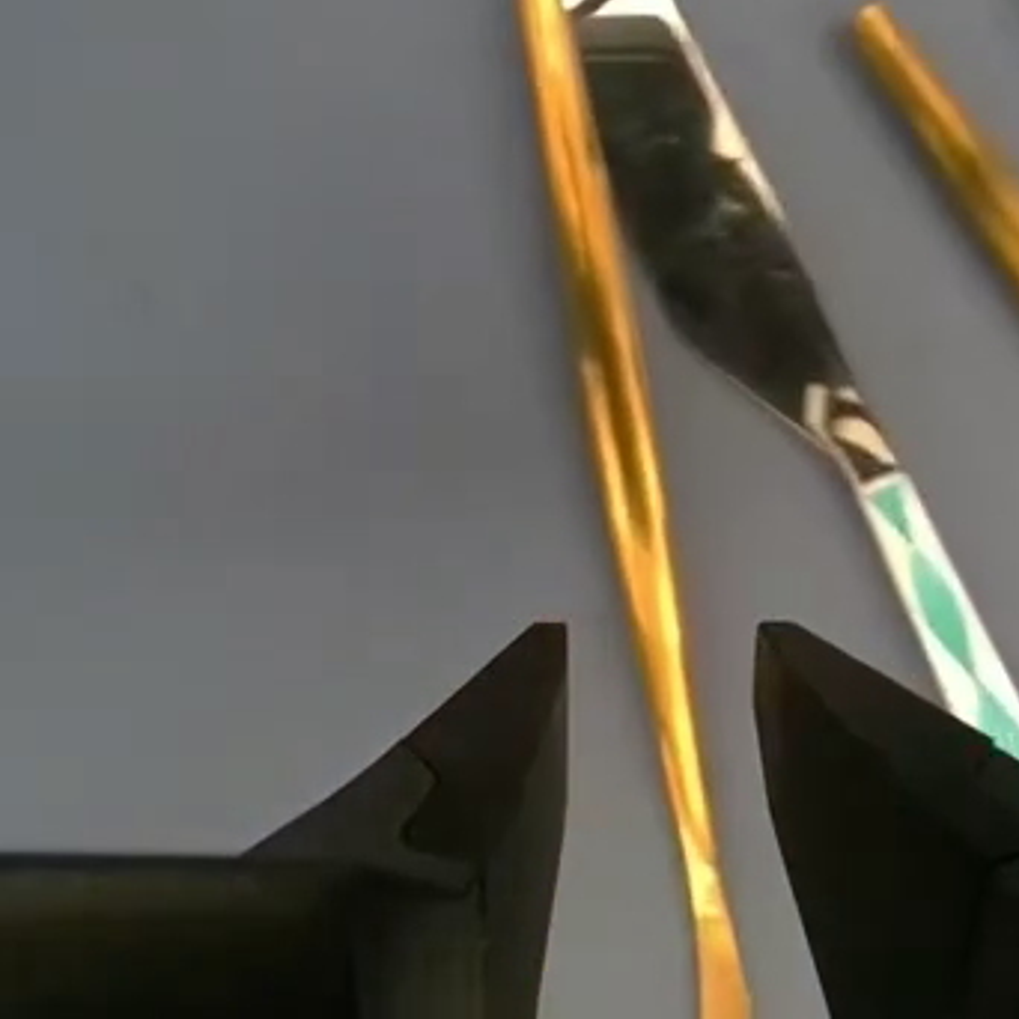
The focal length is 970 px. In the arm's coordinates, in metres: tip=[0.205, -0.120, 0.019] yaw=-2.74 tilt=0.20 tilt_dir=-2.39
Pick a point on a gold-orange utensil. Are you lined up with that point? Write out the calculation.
Gold-orange utensil: at (606, 394)
Where the gripper would land: (594, 556)
Error right in the image ≈ 0.002 m
Error up in the image ≈ 0.024 m
Image right, in the arm's axes = (cos(yaw), sin(yaw)) = (cos(-2.74), sin(-2.74)) = (-0.920, -0.391)
Image up, in the arm's axes = (-sin(yaw), cos(yaw)) = (0.391, -0.920)
Move = error right × image right + error up × image up = 0.002 × (-0.920, -0.391) + 0.024 × (0.391, -0.920) = (0.008, -0.023) m
Goal = tip + move = (0.205, -0.120) + (0.008, -0.023) = (0.213, -0.143) m
Distance to move = √(0.008² + (-0.023)²) = 0.024 m
Lined up (within 0.02 m)? 0.024 ≥ 0.02, so no
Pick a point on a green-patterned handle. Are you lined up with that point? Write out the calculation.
Green-patterned handle: at (943, 597)
Where the gripper would land: (594, 556)
Error right in the image ≈ 0.056 m
Error up in the image ≈ -0.010 m
Image right, in the arm's axes = (cos(yaw), sin(yaw)) = (cos(-2.74), sin(-2.74)) = (-0.920, -0.391)
Image up, in the arm's axes = (-sin(yaw), cos(yaw)) = (0.391, -0.920)
Move = error right × image right + error up × image up = 0.056 × (-0.920, -0.391) + (-0.010) × (0.391, -0.920) = (-0.055, -0.013) m
Goal = tip + move = (0.205, -0.120) + (-0.055, -0.013) = (0.150, -0.133) m
Distance to move = √((-0.055)² + (-0.013)²) = 0.057 m
Lined up (within 0.02 m)? 0.057 ≥ 0.02, so no
